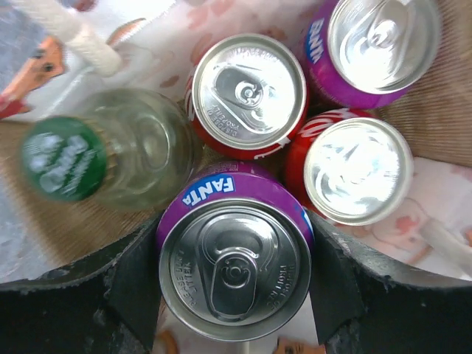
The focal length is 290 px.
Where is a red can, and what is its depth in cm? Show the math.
Position in the image: (246, 101)
Opposite edges: (213, 149), (283, 45)
Size in pixels = sqrt((283 - 213)^2 + (149 - 45)^2) = 125 px
True size: about 6.1 cm
Distance from the camera = focal length * true size / size in pixels = 290 * 6.1 / 125 = 14.2 cm
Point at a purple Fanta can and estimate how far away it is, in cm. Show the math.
Position in the image: (369, 48)
Opposite edges: (305, 54), (435, 54)
Size in pixels = 435 - 305 = 130 px
True size: about 6.2 cm
Distance from the camera = focal length * true size / size in pixels = 290 * 6.2 / 130 = 13.8 cm
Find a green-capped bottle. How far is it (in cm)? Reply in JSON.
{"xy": [127, 151], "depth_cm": 10.6}
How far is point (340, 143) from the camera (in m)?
0.143
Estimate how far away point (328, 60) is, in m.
0.142
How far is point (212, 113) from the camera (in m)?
0.141
